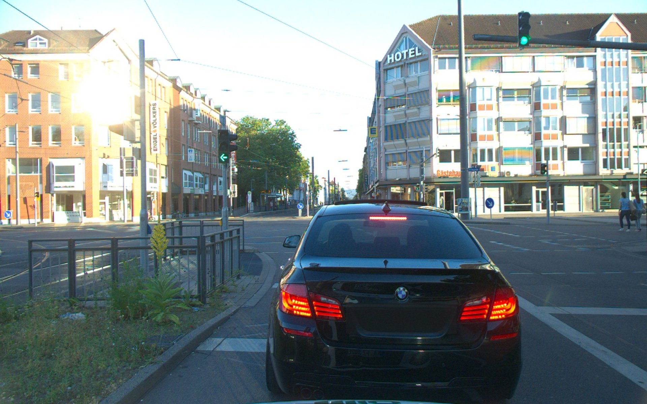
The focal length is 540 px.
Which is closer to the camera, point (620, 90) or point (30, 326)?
point (30, 326)

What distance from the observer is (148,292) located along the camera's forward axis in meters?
6.46

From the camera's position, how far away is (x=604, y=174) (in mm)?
56011

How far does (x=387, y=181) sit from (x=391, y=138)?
15.0ft

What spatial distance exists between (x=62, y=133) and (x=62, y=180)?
4.71 m

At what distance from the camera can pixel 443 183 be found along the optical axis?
5685 cm

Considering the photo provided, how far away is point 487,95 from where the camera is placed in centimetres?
5671

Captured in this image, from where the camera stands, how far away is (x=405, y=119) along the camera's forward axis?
59.0 m

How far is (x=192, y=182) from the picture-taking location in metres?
78.1

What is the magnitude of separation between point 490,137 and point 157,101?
39.2 m

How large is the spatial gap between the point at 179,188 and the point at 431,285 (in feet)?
243

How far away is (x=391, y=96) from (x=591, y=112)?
21.1 metres

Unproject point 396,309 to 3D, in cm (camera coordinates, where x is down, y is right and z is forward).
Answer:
(64, 41, 326)

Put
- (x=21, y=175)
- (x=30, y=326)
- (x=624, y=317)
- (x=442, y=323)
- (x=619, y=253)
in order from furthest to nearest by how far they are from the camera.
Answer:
(x=21, y=175), (x=619, y=253), (x=624, y=317), (x=30, y=326), (x=442, y=323)

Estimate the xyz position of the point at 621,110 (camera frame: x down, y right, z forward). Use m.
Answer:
(-8.75, 30.48, 56.75)

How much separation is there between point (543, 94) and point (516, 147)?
5957 mm

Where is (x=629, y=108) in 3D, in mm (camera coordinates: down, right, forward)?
(-9010, 31366, 56775)

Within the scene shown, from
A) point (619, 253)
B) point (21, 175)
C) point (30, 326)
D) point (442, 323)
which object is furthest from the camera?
point (21, 175)

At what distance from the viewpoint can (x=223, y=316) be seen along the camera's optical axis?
22.8 feet

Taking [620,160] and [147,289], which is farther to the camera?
[620,160]

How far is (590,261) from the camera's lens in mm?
13541

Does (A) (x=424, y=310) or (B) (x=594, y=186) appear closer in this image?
(A) (x=424, y=310)

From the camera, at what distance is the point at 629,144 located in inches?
2237
